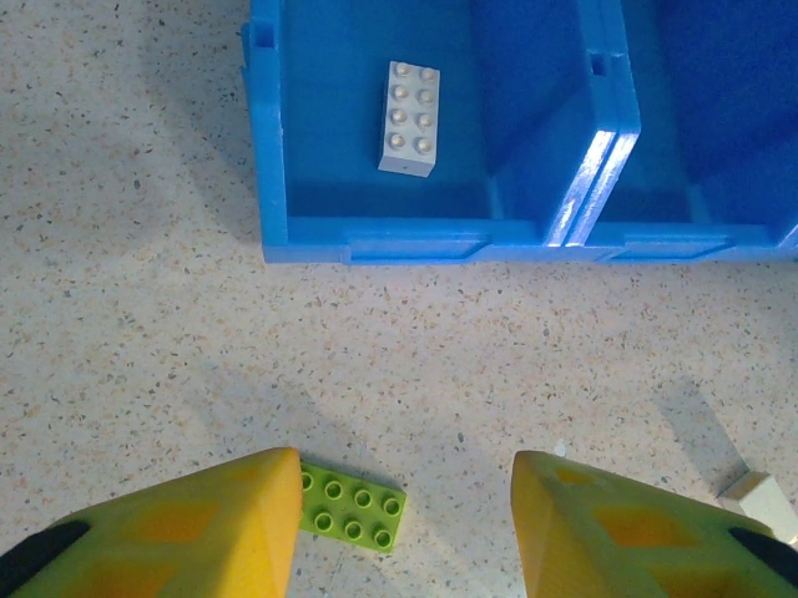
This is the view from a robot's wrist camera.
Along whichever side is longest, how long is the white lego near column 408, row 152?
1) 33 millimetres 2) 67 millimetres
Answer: 2
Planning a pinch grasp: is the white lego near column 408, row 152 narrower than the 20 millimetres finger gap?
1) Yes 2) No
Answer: 2
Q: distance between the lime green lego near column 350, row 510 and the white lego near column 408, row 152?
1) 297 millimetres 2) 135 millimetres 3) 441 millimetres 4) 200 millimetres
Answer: 4
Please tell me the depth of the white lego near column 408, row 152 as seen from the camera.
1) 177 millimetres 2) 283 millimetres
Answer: 2
